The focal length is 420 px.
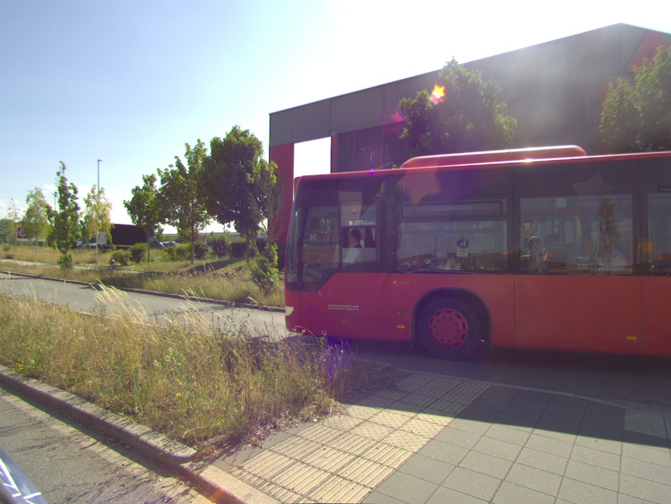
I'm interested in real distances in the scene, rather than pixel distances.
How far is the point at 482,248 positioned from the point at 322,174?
105 inches

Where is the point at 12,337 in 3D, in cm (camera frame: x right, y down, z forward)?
(-474, 122, 609)

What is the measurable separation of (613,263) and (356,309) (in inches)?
136

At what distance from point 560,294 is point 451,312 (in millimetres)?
1415

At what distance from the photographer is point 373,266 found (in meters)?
6.28

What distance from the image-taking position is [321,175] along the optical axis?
666cm

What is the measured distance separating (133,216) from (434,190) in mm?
28890

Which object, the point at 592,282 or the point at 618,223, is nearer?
the point at 592,282

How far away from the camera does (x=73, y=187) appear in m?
23.1

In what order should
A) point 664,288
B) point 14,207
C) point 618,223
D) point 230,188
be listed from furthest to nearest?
point 14,207, point 230,188, point 618,223, point 664,288

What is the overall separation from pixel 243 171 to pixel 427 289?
707 inches

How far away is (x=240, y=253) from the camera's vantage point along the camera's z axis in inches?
1280

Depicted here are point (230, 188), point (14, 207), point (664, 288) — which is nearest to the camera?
point (664, 288)

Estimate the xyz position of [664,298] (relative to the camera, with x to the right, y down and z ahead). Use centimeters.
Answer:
(407, 56, 524)

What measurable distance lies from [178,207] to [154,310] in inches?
657

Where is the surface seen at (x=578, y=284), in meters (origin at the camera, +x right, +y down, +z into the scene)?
(3.15, 0.41, 5.48)

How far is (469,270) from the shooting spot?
19.0ft

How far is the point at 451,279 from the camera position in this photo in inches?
233

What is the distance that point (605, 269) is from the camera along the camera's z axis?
5.48 metres

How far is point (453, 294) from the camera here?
5916 mm

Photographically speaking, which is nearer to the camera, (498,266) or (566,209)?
(498,266)

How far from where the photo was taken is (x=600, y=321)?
5422mm

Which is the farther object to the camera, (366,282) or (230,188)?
(230,188)
